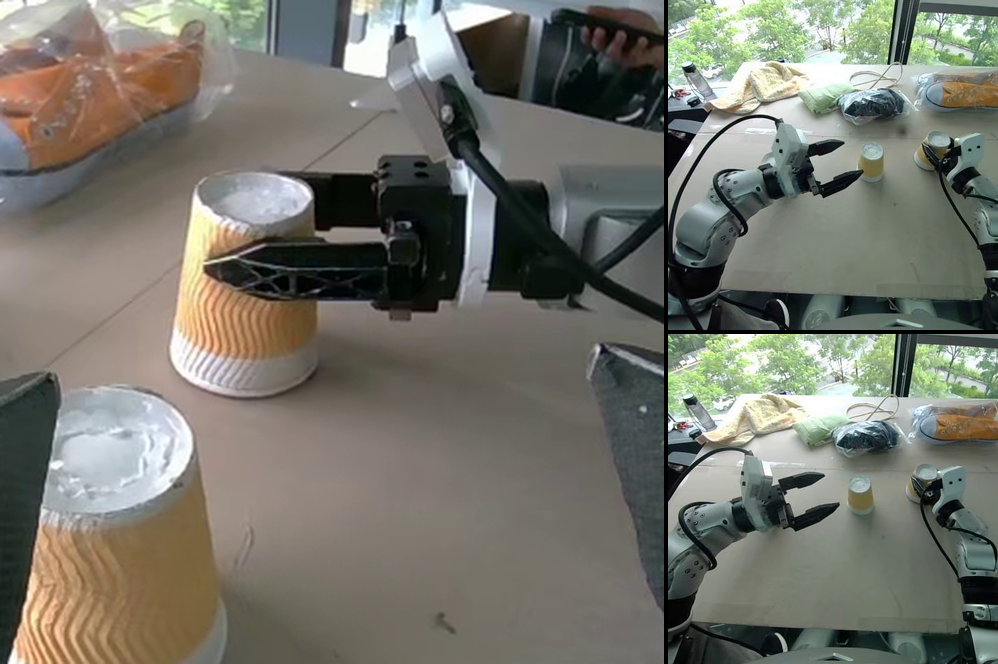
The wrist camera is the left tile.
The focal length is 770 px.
(1) Any idea how far the point at [639, 288] is from the point at [228, 71]?
[1] 63.6 cm
[2] 26.7 cm
[3] 41.2 cm
[4] 98.1 cm
Solution: [3] 41.2 cm
(2) Between the point at [228, 71] and the point at [285, 337], which is further from where the shot was taken?
[1] the point at [285, 337]
[2] the point at [228, 71]
Solution: [2] the point at [228, 71]
(3) checking depth order, the point at [639, 288] or the point at [12, 76] nearer the camera?
[1] the point at [12, 76]
[2] the point at [639, 288]
Solution: [2] the point at [639, 288]
(4) How far does the point at [418, 298] lie from the point of view of this shot?
[1] 55.9 cm
[2] 9.1 cm
[3] 16.6 cm
[4] 30.5 cm
Solution: [4] 30.5 cm
(5) What's the camera's distance to the point at [465, 282]?
[1] 29.6 cm
[2] 19.8 cm
Solution: [1] 29.6 cm
(6) What's the depth to the point at [258, 540]?
[1] 59.4 cm
[2] 28.2 cm
[3] 125.1 cm
[4] 13.4 cm
Solution: [2] 28.2 cm
